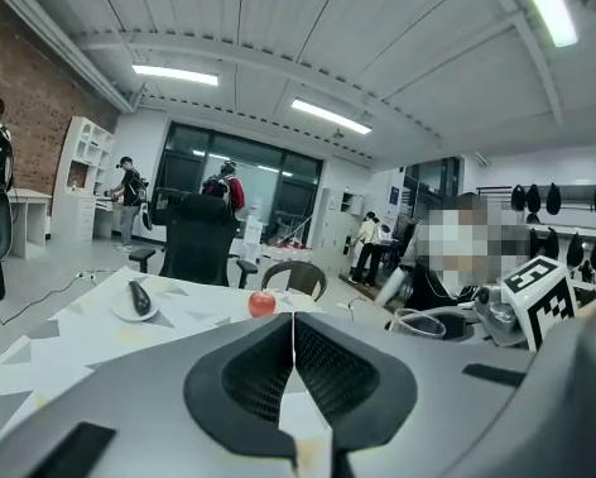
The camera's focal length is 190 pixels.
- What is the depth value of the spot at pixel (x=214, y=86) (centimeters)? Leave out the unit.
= 233.3
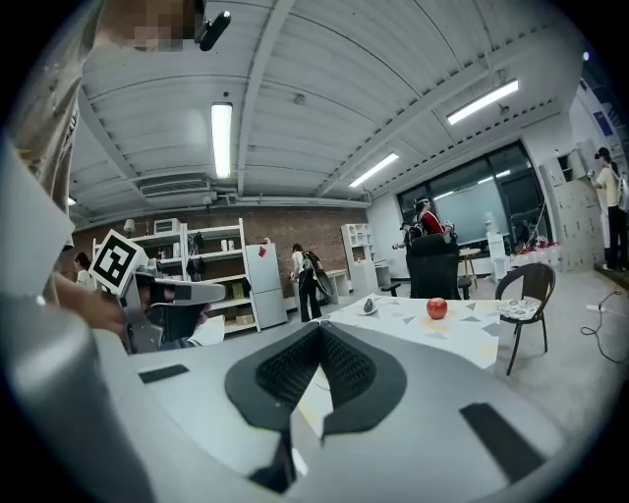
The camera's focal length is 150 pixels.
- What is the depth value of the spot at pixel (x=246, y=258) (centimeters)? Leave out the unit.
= 237.3
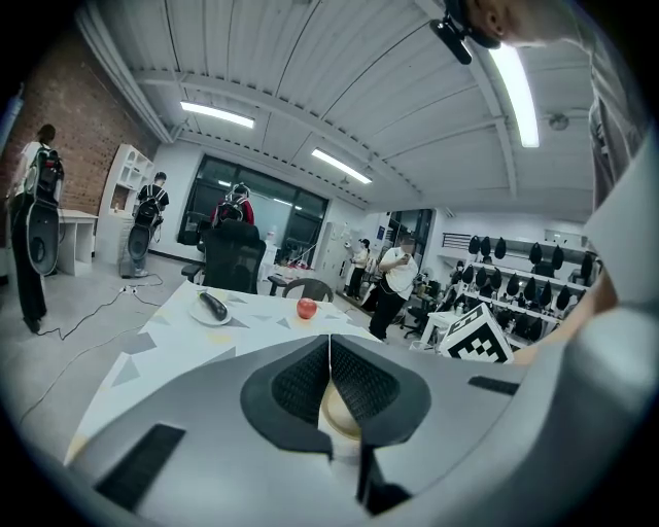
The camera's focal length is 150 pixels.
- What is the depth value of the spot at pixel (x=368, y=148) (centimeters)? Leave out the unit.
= 225.8
